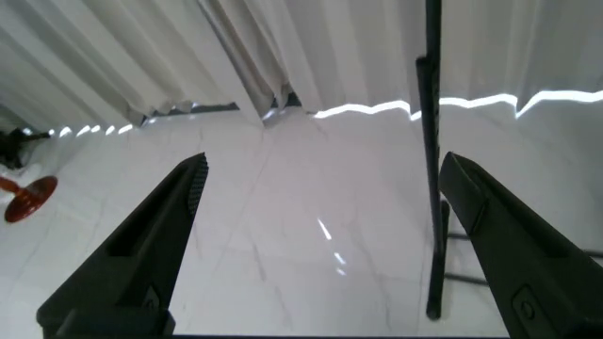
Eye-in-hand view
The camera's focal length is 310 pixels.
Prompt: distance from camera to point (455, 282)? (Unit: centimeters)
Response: 93.9cm

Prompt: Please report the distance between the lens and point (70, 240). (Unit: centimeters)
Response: 176.1cm

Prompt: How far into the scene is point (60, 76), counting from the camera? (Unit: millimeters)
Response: 2064mm

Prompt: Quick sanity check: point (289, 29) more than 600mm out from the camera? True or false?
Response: True

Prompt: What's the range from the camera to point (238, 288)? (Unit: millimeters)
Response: 1186mm

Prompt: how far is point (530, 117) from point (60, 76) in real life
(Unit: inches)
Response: 108.3in

